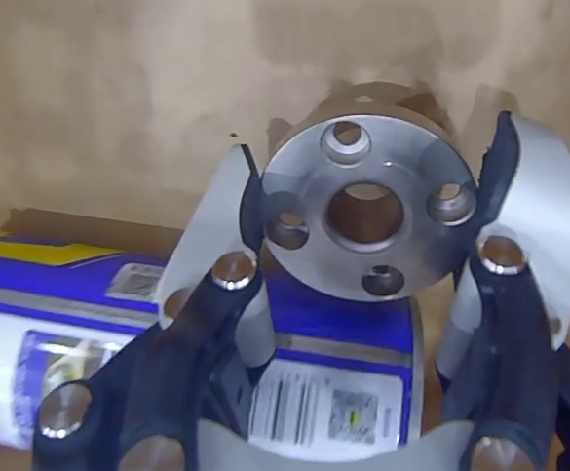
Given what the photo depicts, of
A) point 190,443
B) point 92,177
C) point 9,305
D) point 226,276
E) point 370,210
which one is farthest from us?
point 92,177

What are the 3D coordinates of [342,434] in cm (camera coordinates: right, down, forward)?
(1.5, 5.2, 13.0)

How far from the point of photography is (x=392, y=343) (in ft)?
0.450

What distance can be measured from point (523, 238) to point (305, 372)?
7.1 cm

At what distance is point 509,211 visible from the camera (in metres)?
0.088

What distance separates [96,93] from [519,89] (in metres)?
0.136

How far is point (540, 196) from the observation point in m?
0.087

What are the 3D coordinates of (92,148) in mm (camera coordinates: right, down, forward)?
(-68, -30, 169)

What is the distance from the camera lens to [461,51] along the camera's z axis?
12.4 centimetres

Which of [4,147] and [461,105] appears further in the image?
[4,147]

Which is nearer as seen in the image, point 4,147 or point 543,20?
point 543,20

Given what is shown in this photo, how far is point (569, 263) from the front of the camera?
8.6 centimetres

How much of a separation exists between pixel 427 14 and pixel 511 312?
0.286 ft

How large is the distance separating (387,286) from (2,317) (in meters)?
0.109

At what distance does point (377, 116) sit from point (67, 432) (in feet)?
0.262

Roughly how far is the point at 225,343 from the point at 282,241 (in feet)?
0.124

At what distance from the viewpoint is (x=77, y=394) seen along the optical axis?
0.270ft

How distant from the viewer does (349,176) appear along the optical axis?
109 mm

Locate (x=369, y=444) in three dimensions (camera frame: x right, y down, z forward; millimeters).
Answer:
(22, 55, 129)

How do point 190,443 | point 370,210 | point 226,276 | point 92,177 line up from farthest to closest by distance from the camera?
point 92,177, point 370,210, point 226,276, point 190,443

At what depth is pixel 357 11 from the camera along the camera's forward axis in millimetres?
124

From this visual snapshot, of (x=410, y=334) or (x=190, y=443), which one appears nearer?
(x=190, y=443)

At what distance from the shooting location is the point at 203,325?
0.288ft
